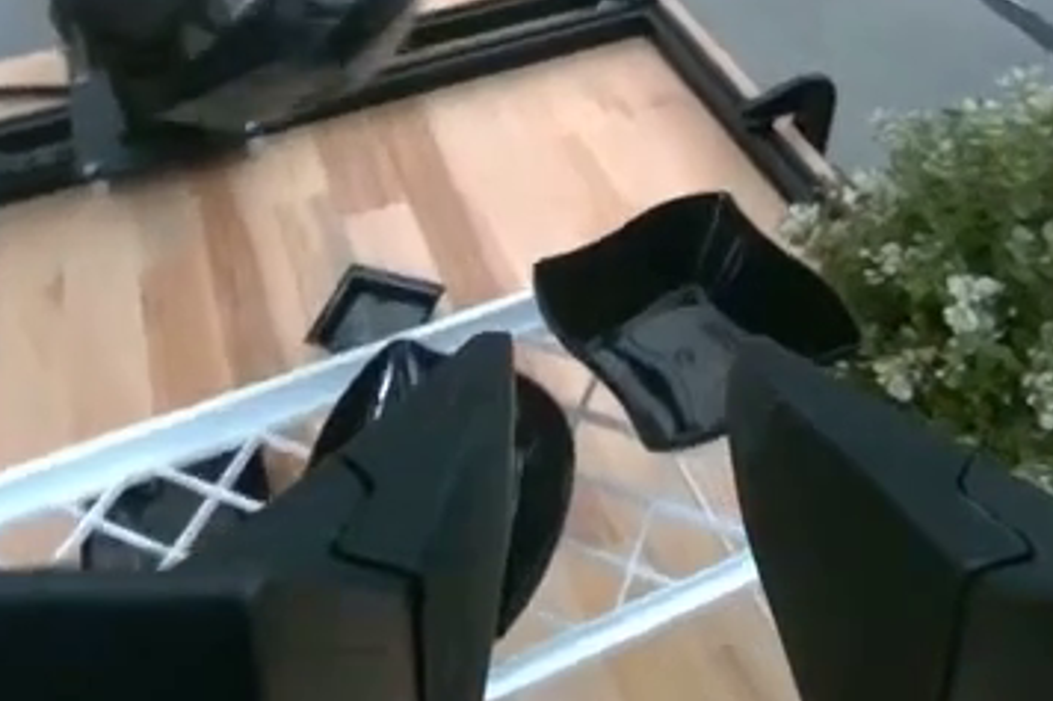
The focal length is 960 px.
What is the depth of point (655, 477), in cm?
49.1
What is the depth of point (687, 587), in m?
0.300
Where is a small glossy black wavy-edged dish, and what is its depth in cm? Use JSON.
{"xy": [684, 282], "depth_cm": 36.7}
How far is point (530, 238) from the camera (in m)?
0.607
